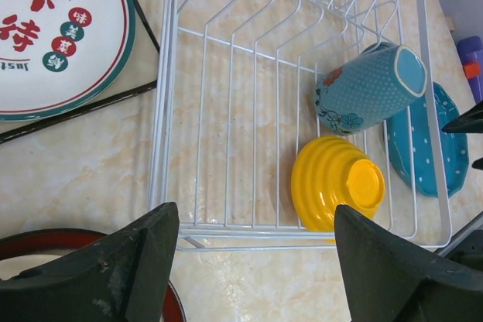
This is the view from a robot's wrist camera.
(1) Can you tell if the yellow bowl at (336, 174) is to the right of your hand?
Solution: yes
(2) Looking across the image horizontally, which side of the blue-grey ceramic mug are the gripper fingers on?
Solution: left
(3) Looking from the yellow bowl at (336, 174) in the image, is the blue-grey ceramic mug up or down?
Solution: up
